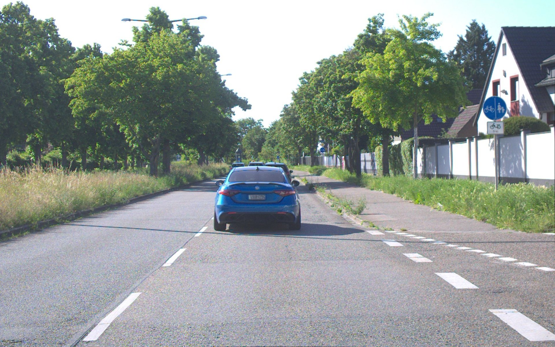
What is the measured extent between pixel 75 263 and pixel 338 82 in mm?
39882

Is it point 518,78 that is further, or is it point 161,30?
point 161,30

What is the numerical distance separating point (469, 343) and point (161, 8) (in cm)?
6335

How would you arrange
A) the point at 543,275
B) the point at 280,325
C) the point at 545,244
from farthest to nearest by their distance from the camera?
1. the point at 545,244
2. the point at 543,275
3. the point at 280,325

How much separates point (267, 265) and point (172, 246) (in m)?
4.09

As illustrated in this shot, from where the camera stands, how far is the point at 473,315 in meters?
9.05

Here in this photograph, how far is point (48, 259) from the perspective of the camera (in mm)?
15472

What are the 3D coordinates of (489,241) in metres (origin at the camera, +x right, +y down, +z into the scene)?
(3.73, 1.23, 17.26)

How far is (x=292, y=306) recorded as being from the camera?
993 centimetres

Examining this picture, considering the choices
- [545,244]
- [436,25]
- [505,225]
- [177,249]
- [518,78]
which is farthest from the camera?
[518,78]

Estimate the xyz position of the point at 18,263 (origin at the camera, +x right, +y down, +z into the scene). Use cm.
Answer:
(-385, 139, 1485)

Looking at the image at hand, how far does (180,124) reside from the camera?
60141 mm

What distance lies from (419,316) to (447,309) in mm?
443

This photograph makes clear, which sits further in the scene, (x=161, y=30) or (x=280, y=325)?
(x=161, y=30)

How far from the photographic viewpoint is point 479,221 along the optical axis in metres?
22.2

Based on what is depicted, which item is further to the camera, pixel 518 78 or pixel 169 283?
pixel 518 78

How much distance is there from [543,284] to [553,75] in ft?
131

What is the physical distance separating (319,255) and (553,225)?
527cm

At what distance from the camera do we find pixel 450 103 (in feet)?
127

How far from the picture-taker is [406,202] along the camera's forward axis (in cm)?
3267

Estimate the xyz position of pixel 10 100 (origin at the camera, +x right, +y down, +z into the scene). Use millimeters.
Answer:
(-19571, -5096, 73122)

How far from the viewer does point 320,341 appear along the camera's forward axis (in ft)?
26.6

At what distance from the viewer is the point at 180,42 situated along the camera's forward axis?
61.1m
